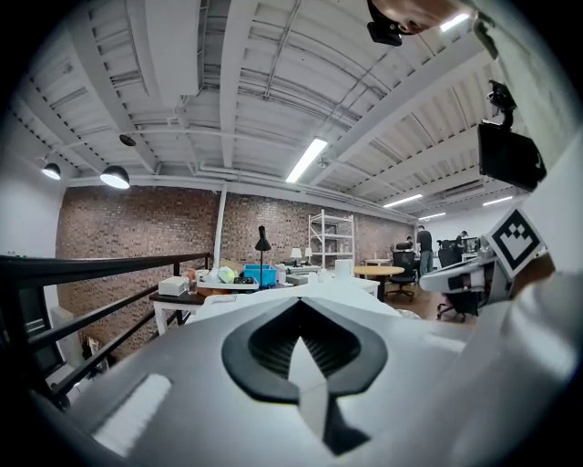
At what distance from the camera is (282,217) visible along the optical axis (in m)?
3.372

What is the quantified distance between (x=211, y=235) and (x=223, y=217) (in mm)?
473

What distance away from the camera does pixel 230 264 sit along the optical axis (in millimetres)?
1196

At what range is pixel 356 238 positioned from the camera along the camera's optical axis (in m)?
4.174

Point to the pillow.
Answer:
[342, 291]

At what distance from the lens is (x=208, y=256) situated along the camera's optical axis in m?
2.456

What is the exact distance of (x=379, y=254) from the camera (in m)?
4.506

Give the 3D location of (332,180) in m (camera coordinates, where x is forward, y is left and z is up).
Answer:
(3.548, -1.018, 1.365)

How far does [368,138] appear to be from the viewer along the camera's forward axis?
5.387ft

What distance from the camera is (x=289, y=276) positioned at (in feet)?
4.235

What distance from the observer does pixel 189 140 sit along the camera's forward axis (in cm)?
172.2

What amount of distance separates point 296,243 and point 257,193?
154.9 cm

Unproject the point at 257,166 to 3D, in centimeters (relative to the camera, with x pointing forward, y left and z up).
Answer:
(295.1, 87.3, 147.5)

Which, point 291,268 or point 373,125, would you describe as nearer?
point 373,125

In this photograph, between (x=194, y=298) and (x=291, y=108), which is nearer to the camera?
(x=194, y=298)

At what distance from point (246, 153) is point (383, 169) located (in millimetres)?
3145

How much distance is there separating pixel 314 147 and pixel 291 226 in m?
2.072

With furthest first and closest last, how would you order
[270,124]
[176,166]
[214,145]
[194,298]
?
[176,166]
[214,145]
[270,124]
[194,298]
